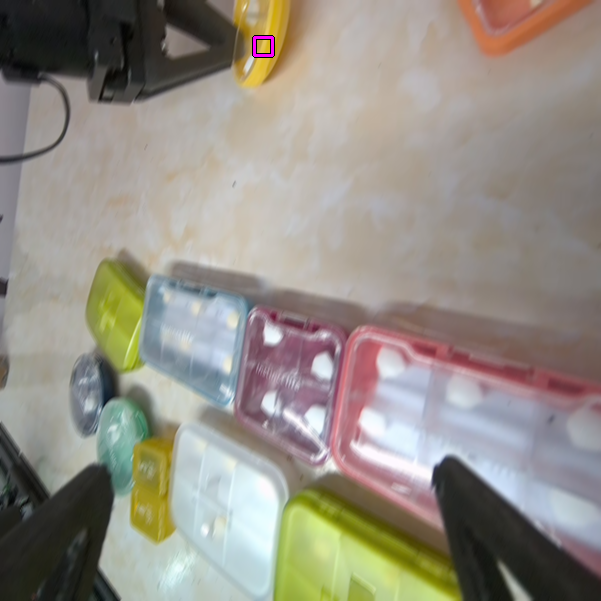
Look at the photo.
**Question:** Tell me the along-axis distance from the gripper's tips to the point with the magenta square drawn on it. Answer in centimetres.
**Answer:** Roughly 20.6 centimeters.

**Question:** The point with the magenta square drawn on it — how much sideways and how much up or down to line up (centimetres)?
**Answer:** Go 1.0 centimeters to the left and 12.5 centimeters up.

